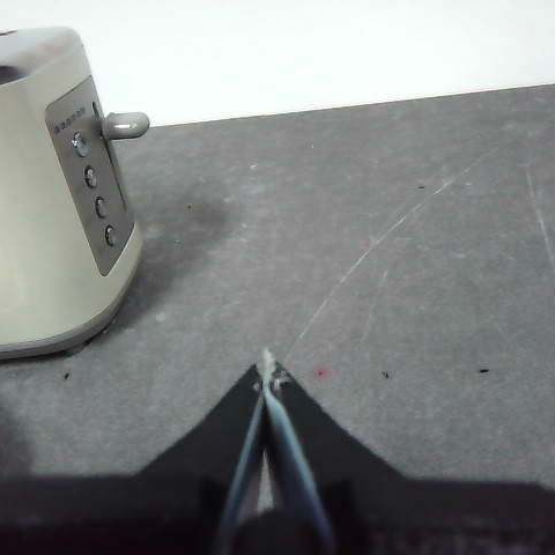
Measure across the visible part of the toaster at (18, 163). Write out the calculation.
Real size ≈ 19.9 cm
Opposite edges: (18, 30), (18, 355)
Size in pixels = 355 - 30 = 325 px
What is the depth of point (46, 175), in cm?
28.7
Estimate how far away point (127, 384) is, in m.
0.312
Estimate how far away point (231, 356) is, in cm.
32.0
